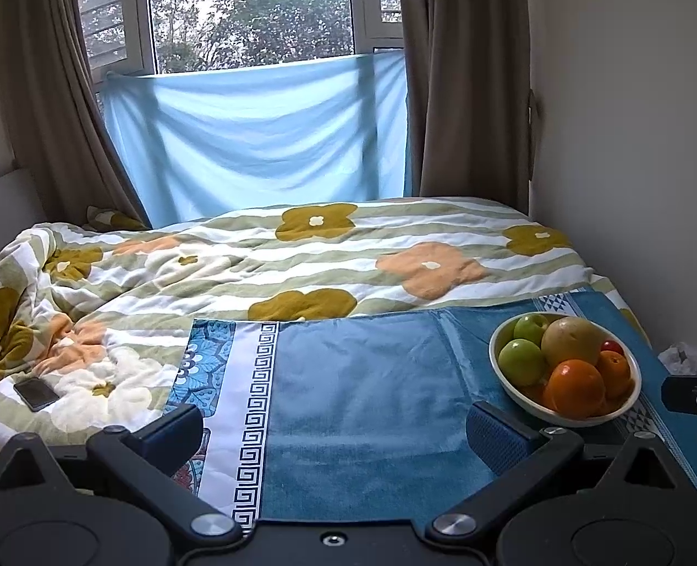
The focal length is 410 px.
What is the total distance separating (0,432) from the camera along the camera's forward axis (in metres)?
0.584

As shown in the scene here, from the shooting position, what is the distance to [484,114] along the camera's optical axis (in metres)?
1.548

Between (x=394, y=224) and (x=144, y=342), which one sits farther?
(x=394, y=224)

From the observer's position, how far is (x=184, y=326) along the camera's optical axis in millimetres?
953

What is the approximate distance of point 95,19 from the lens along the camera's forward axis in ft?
4.251

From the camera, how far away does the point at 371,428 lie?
417 millimetres

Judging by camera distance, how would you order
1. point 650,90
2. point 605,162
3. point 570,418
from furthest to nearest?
point 605,162, point 650,90, point 570,418

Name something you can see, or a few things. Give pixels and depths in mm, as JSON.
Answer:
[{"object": "flowered duvet", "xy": [287, 263], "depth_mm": 1188}, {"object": "phone", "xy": [36, 393], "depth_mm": 711}, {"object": "bowl", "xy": [506, 389], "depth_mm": 414}]

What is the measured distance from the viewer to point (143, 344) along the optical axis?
893 mm

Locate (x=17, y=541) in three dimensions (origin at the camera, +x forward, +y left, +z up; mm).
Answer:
(40, 54, -41)

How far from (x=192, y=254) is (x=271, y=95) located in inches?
31.80

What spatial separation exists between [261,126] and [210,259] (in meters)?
0.741

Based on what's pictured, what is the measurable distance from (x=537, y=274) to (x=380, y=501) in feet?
2.899

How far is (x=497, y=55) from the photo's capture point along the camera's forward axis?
1400mm

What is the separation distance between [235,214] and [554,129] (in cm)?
127.2

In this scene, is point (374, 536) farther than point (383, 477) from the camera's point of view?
No

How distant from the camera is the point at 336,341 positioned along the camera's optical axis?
55.3 cm

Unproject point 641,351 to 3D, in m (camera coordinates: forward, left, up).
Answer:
(0.473, -0.421, -0.088)
